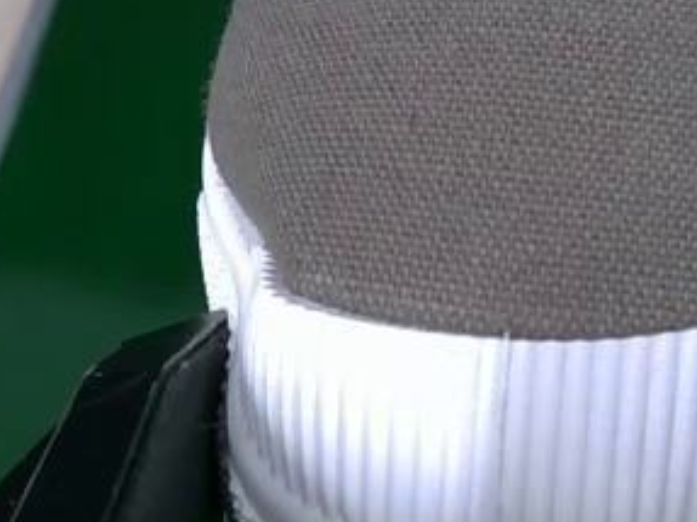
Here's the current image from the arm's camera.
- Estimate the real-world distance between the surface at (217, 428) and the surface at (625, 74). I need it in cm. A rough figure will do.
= 5
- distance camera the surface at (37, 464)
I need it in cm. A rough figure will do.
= 7
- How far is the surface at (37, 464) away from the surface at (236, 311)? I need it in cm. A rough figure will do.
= 2
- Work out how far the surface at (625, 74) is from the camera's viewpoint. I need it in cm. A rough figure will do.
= 7
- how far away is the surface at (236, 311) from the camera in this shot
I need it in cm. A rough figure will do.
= 8
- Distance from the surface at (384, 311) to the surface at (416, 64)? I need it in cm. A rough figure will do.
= 2
